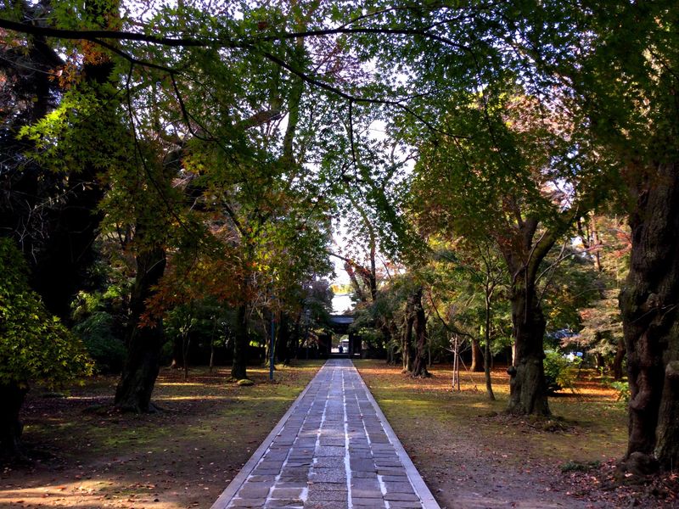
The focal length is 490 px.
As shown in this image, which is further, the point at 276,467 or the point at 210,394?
the point at 210,394

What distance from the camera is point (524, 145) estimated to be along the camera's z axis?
224 inches

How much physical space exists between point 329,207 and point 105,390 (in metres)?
12.0

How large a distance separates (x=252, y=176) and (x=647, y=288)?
5026 mm

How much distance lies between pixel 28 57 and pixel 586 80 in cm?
949

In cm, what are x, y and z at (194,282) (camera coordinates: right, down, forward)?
(-193, 37, 651)

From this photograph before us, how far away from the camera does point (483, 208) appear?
5.68m

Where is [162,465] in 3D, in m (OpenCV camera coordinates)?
(-2.25, 2.68, 6.22)

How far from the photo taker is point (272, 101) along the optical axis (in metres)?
5.38

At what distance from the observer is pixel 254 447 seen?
7297 millimetres

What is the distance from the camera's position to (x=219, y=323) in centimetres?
2392

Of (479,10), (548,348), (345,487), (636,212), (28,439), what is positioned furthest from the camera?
(548,348)

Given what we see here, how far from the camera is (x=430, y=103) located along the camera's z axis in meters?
5.50

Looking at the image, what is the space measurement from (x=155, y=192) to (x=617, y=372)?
21066mm

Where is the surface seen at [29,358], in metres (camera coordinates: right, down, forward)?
(-3.26, 1.09, 5.14)

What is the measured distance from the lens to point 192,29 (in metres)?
3.98

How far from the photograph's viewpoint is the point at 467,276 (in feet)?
45.1

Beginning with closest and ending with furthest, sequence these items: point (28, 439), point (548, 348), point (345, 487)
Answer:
1. point (345, 487)
2. point (28, 439)
3. point (548, 348)

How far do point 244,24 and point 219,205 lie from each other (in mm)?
3874

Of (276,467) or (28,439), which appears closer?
(276,467)

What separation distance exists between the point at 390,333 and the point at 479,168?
27.2m

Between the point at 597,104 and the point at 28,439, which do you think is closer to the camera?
the point at 597,104

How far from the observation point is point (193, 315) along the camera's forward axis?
20.4 meters
